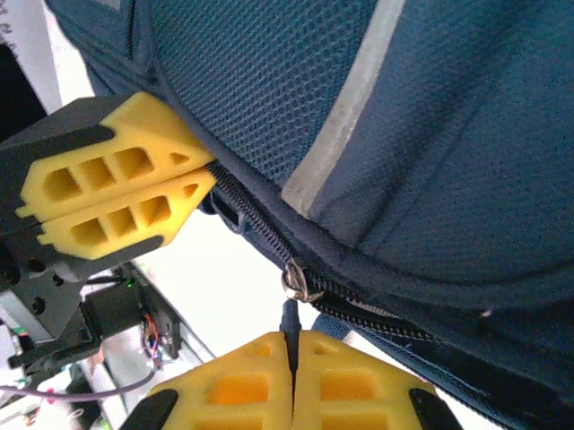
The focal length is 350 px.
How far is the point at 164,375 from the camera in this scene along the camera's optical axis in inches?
19.98

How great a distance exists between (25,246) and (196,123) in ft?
0.242

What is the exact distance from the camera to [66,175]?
11.8 cm

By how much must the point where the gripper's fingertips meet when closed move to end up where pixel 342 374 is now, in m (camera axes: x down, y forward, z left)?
(-0.004, -0.022, -0.010)

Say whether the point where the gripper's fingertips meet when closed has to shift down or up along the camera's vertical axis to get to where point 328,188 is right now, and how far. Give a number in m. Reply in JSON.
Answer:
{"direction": "up", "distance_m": 0.043}

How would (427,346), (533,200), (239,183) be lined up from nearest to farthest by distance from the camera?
1. (533,200)
2. (427,346)
3. (239,183)

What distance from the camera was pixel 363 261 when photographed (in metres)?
0.090

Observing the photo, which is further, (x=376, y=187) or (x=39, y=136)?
(x=39, y=136)

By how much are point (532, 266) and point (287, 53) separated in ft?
0.244

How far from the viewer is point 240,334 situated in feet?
1.004

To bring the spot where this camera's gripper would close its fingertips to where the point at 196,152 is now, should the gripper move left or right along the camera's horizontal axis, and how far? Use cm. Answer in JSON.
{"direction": "left", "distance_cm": 3.3}

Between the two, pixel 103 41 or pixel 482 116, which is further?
pixel 103 41

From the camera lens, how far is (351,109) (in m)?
0.083

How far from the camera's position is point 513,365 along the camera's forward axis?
2.92 inches

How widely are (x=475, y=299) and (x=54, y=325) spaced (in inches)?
5.89

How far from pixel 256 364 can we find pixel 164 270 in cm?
35.7

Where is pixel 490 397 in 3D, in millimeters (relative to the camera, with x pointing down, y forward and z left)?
(45, 88, -51)

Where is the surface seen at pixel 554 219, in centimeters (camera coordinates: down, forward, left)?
(0.0, 6.6, -5.1)

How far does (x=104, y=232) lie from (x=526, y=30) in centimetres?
13.5

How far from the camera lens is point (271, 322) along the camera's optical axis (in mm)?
265

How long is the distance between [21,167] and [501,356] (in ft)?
0.452

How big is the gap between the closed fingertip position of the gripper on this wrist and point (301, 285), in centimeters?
1.9

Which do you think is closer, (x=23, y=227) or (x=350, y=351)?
(x=350, y=351)

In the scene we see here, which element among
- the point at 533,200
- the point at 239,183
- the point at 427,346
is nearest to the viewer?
the point at 533,200

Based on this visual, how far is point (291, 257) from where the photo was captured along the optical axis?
0.109m

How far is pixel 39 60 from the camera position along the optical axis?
0.549 m

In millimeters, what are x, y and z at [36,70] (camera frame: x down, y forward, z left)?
(-235, 552, 397)
